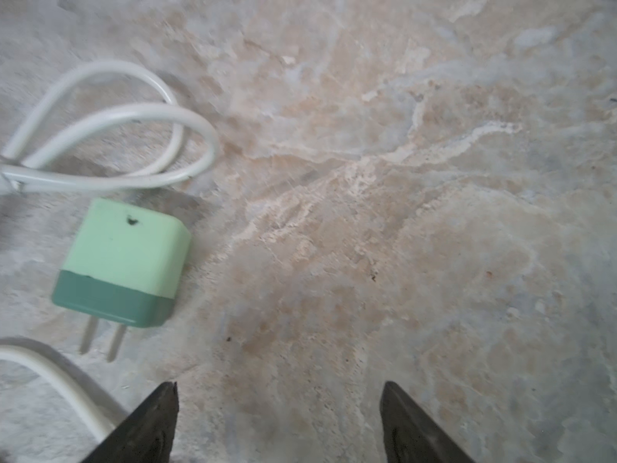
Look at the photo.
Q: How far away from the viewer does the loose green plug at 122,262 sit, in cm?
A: Somewhere near 9.7 cm.
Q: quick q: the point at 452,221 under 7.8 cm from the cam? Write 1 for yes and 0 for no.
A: 0
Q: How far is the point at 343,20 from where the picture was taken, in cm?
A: The depth is 18.4 cm.
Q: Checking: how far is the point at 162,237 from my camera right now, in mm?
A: About 104 mm.
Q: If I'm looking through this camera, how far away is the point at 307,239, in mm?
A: Somewhere near 140 mm.
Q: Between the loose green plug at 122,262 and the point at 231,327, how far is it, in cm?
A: 5.6 cm
